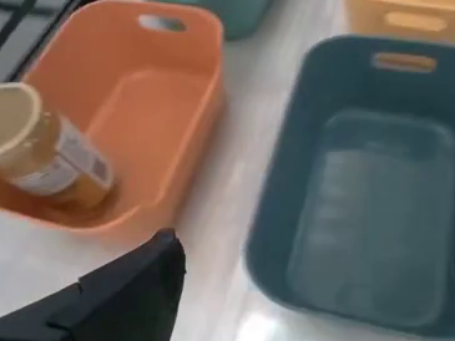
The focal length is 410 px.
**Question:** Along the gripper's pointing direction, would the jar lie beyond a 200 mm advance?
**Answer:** no

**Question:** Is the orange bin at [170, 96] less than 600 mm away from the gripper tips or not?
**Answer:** yes

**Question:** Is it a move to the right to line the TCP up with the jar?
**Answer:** no

